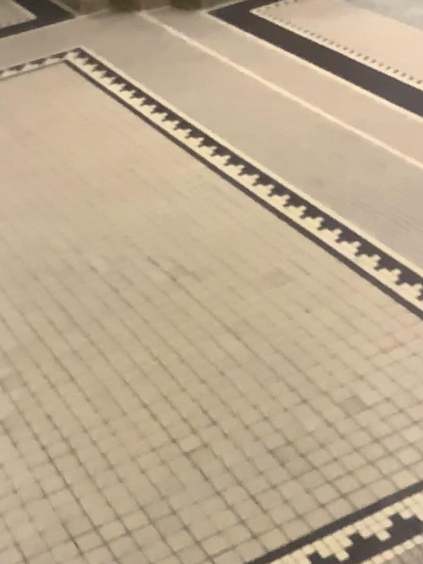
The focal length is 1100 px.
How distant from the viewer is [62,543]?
1.85 meters

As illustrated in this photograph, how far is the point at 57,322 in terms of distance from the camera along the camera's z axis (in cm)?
246

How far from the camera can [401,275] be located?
2456 millimetres

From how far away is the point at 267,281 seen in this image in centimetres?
251

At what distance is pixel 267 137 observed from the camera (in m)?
3.17

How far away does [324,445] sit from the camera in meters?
2.00

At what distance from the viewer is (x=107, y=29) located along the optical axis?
4137 millimetres

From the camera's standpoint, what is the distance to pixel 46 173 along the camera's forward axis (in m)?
3.13
